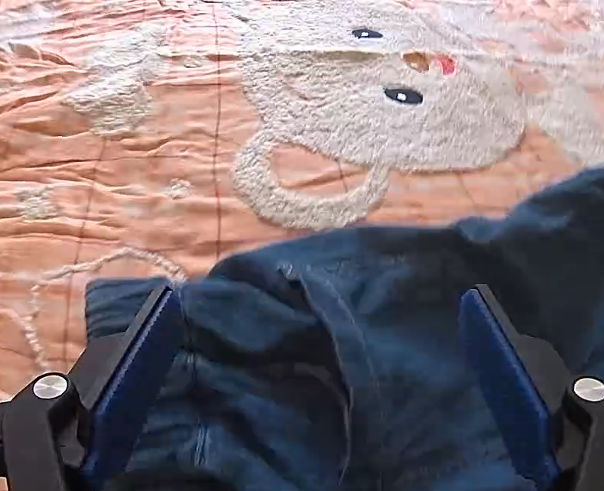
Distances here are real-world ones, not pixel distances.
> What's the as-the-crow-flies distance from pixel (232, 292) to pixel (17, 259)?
144 mm.
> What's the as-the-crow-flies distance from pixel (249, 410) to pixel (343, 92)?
281 mm.
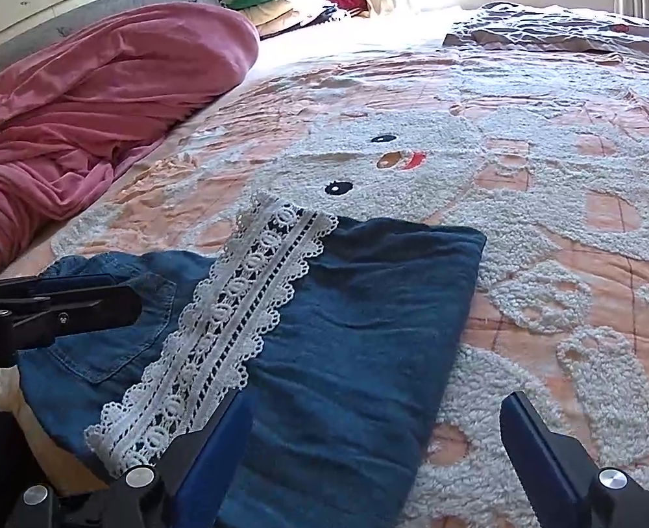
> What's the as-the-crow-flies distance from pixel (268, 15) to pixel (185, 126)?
1530 mm.
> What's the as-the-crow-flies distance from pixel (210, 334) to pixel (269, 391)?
52 mm.
